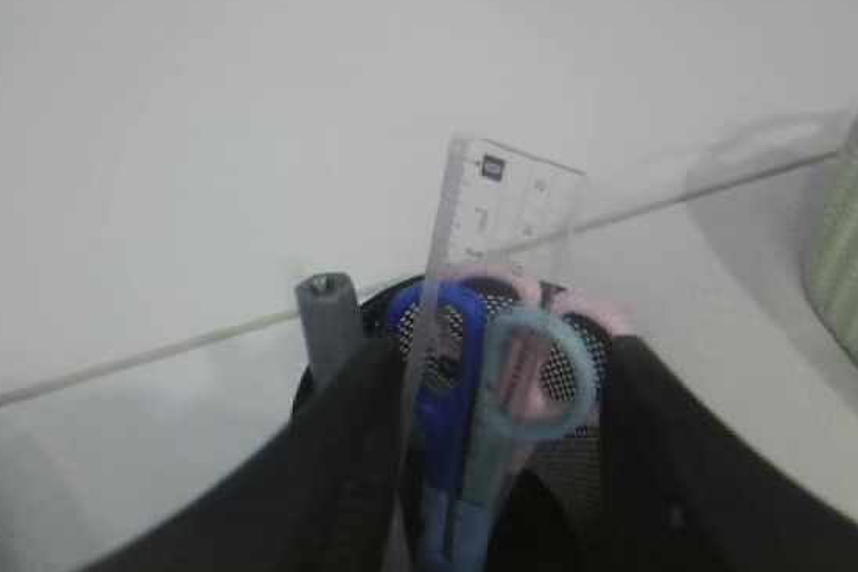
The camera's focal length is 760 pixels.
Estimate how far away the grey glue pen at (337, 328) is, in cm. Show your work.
Real size ≈ 1.2 cm
Edge pixels: (303, 334), (362, 324)
Apparent size = √((362 - 303)² + (334 - 324)²) = 60 px
Depth = focal length · real size / apparent size = 760 · 1.2 / 60 = 15.2 cm
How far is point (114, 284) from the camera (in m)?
0.293
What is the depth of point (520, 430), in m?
0.174
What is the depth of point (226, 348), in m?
0.280
